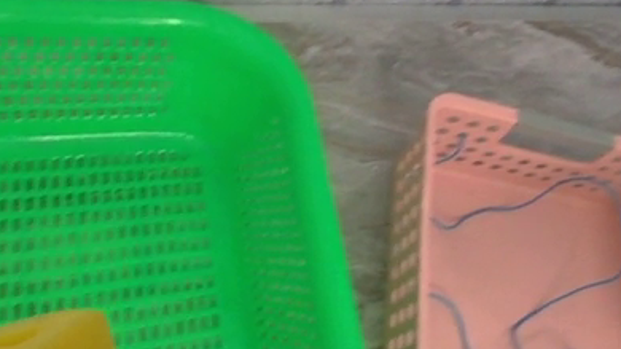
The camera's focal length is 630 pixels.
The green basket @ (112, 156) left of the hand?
yes
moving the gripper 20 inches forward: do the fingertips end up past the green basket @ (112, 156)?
yes
